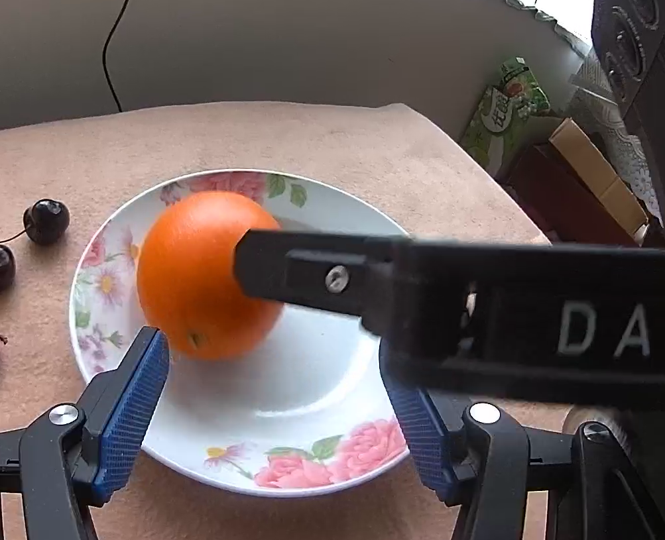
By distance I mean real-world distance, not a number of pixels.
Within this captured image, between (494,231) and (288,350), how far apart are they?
8.84 inches

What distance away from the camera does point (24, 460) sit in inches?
2.15

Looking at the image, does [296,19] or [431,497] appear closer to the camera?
[431,497]

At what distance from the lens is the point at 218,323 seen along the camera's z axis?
13.9cm

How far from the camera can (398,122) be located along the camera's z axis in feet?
1.37

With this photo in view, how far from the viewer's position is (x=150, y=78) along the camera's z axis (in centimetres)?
39.7

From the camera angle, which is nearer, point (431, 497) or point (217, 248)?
point (217, 248)

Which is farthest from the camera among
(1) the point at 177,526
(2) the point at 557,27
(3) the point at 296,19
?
(2) the point at 557,27

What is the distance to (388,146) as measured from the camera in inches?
14.70

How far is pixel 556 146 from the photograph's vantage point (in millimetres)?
682

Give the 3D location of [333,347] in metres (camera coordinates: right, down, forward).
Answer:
(0.001, 0.039, 0.203)

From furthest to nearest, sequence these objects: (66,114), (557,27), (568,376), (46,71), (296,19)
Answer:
(557,27)
(296,19)
(66,114)
(46,71)
(568,376)

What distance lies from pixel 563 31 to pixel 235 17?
780 millimetres

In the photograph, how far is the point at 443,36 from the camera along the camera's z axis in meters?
0.58

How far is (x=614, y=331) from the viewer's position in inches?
1.57

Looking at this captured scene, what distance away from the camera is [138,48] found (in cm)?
36.2

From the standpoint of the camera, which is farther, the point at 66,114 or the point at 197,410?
the point at 66,114

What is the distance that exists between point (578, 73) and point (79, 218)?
1144 millimetres

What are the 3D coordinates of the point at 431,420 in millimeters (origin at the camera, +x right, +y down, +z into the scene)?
(21, 32, 80)

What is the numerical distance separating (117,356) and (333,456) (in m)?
0.09

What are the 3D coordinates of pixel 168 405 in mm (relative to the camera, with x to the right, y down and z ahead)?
(-62, 55, 144)

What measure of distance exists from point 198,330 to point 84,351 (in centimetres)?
4.7

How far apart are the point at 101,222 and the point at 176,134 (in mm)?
112
